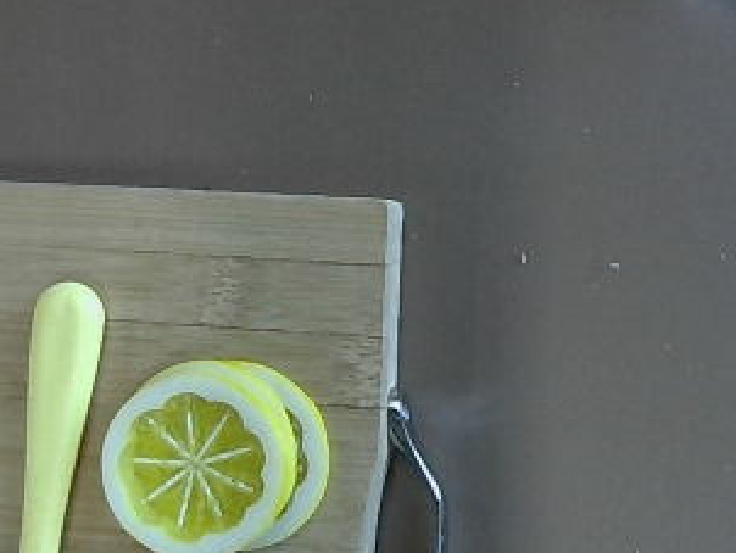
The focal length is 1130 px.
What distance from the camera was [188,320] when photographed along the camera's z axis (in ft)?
1.207

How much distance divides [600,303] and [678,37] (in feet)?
0.286

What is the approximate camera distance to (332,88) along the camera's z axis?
37.0 centimetres

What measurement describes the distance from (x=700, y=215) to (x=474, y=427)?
3.91 inches

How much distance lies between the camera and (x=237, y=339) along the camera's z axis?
36.4cm

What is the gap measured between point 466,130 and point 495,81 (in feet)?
0.060

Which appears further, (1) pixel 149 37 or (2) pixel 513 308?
(1) pixel 149 37

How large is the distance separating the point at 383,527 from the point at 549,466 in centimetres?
5.8

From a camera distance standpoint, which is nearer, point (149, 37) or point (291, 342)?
point (291, 342)

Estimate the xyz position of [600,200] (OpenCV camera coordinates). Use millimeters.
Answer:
(73, -24, 351)

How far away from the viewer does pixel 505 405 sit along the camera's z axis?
36.1 centimetres

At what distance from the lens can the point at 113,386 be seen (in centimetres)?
37.3

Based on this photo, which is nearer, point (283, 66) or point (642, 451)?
point (642, 451)

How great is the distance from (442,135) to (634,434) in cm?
11.4

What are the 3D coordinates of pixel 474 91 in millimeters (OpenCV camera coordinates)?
(34, -59, 359)

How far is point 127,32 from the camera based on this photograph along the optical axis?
38.6cm

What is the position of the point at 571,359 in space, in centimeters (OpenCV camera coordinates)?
(6.5, 2.7, 35.5)

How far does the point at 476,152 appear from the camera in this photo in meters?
0.360

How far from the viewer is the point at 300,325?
0.359 metres

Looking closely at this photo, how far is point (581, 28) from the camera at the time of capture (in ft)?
1.147

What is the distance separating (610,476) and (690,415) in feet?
0.106
